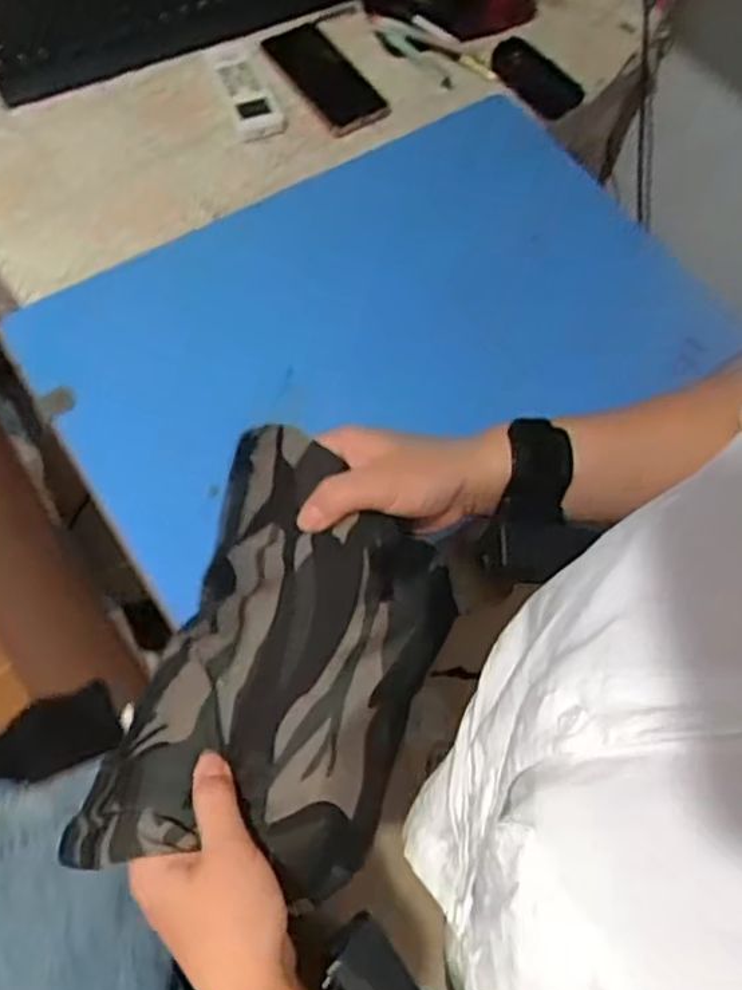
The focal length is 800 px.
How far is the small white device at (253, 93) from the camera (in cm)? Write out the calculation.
Edge pixels: (234, 56), (268, 137)
True span ≈ 9.7 cm
Apparent span = sqrt((268 - 234)^2 + (137 - 56)^2) = 88 px
Depth = focal length * true span / apparent span = 800 * 9.7 / 88 = 88.2 cm
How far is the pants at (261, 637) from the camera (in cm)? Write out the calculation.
Edge pixels: (295, 427), (94, 869)
True span ≈ 25.5 cm
Apparent span = sqrt((295 - 94)^2 + (869 - 427)^2) = 486 px
Depth = focal length * true span / apparent span = 800 * 25.5 / 486 = 42.0 cm
